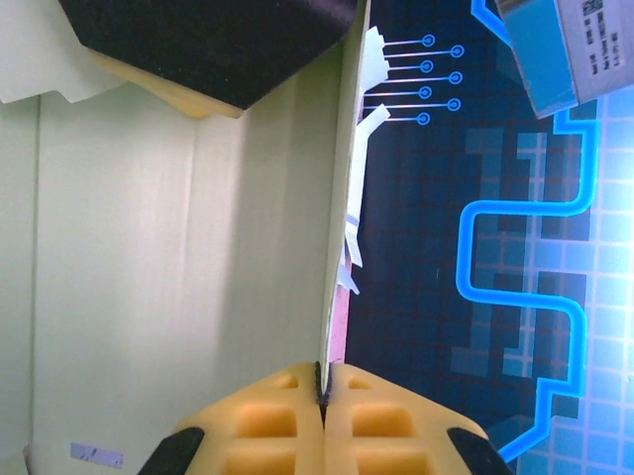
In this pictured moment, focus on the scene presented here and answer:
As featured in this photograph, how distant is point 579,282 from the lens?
0.469m

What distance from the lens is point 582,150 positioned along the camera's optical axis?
1.549 ft

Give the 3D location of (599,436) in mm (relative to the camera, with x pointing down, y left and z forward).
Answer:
(233, -335, 458)

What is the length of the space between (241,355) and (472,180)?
47.1cm

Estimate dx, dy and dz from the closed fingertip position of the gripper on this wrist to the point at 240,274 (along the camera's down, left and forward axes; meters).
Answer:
(-0.025, 0.024, 0.019)

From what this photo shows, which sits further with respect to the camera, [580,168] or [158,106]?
[580,168]

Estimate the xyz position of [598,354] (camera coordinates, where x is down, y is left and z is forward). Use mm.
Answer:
(136, -337, 461)

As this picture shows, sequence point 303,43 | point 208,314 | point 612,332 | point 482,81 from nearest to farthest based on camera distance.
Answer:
1. point 303,43
2. point 208,314
3. point 612,332
4. point 482,81

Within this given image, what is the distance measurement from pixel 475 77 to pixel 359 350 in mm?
404

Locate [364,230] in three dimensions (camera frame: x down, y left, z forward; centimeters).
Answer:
(-1.6, -6.5, 55.3)

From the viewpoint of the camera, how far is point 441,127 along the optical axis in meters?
0.525

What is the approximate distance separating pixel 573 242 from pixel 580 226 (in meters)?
0.022

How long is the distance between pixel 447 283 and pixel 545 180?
0.583 ft

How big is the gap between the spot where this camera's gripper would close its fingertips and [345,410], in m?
0.024

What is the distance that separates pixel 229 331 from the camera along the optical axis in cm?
11.3

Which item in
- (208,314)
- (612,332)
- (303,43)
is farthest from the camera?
(612,332)

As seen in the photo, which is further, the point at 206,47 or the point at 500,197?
the point at 500,197

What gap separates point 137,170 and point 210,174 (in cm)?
2.4

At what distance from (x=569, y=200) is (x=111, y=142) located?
0.517 meters

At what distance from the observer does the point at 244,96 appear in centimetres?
9.3

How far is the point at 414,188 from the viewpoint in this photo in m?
0.533

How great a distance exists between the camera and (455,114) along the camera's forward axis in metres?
0.520

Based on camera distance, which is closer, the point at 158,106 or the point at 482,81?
the point at 158,106

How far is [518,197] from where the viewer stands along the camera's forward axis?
0.492 m

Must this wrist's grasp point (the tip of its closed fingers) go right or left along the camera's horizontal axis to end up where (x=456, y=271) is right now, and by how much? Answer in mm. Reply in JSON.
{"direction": "right", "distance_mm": 181}

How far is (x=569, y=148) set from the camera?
0.477 m

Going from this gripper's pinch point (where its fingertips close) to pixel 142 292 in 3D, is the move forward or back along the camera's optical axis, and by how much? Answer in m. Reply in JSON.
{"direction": "forward", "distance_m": 0.026}
